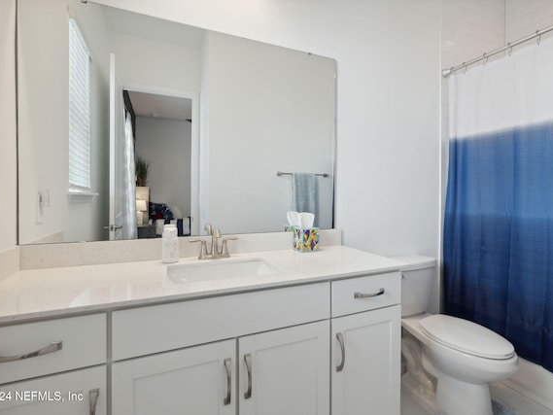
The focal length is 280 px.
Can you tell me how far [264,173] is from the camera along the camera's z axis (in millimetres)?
1562

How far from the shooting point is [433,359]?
1.39 m

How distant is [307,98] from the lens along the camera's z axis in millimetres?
1656

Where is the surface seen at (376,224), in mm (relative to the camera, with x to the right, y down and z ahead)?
(665, 110, 1825)

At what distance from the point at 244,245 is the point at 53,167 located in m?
0.88

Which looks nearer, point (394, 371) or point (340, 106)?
point (394, 371)

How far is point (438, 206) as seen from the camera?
2.05 meters

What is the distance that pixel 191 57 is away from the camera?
139 cm

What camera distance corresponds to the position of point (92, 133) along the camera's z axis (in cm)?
129

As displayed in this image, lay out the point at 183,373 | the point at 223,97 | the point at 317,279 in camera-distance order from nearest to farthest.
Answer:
the point at 183,373
the point at 317,279
the point at 223,97

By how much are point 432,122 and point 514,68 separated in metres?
0.53

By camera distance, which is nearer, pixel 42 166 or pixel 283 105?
pixel 42 166

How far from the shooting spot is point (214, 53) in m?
1.43

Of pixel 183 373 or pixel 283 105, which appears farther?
pixel 283 105

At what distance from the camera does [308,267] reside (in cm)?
117

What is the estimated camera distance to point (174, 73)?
137cm

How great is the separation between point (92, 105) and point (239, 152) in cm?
68

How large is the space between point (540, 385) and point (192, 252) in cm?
202

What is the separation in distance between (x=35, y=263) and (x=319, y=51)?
1.74 meters

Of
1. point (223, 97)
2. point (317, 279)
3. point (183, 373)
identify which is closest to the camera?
point (183, 373)

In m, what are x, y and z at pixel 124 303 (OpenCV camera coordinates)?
(-0.43, 0.27, 0.80)

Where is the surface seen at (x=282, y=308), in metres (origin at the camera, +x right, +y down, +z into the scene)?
(0.02, 0.36, 1.00)

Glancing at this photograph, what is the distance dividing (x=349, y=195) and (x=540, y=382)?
1462mm
